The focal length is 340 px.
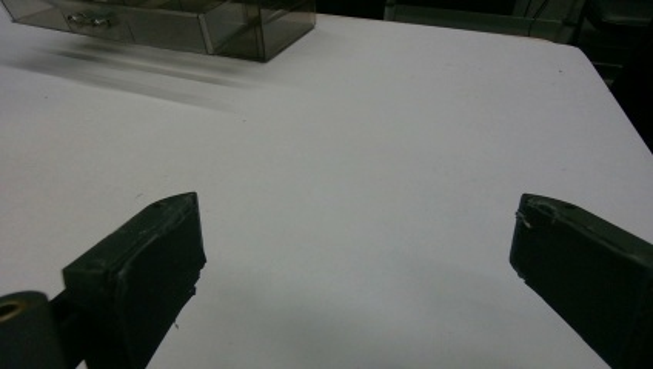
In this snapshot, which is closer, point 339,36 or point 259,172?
point 259,172

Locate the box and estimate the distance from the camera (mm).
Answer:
(177,23), 252 mm

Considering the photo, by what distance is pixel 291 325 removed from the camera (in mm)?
129

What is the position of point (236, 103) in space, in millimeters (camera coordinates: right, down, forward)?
(-71, -64, 266)

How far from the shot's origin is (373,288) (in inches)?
5.59

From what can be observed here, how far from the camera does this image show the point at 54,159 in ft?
0.681

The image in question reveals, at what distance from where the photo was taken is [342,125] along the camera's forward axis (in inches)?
9.59

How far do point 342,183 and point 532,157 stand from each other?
0.417 ft

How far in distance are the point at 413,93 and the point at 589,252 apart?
233mm

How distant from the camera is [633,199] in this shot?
7.39 inches

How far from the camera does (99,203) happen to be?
0.585ft

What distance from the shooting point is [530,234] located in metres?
0.085

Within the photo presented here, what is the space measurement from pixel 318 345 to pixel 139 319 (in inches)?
3.08

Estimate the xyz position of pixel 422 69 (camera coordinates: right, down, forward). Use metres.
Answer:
(0.093, -0.110, 0.322)

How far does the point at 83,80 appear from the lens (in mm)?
297

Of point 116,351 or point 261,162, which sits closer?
point 116,351

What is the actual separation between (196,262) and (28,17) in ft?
1.234

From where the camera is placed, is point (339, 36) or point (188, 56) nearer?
point (188, 56)
